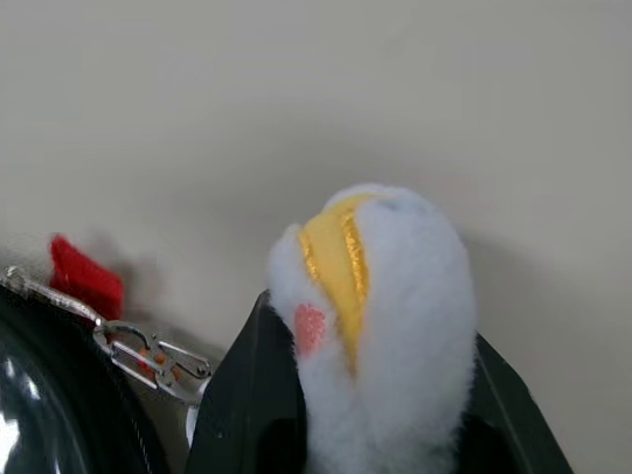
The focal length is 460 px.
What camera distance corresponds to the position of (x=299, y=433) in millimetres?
60

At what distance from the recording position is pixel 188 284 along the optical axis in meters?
0.11

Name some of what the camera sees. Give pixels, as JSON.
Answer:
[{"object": "little metal chain", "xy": [148, 357]}]

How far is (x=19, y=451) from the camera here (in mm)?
92

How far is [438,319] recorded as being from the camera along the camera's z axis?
6.1cm

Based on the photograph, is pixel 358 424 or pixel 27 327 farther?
pixel 27 327

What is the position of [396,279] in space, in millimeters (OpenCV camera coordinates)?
(11, 6, 63)

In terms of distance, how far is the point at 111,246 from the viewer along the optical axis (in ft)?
0.37

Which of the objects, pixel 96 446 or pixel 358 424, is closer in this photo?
pixel 358 424

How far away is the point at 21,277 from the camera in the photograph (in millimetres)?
110

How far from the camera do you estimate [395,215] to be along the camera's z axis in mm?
68

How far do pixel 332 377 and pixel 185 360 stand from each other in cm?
5.2

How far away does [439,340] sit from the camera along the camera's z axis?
6.0cm

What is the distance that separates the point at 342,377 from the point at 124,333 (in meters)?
0.07

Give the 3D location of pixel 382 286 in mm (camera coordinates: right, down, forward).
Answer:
(9, 7, 63)
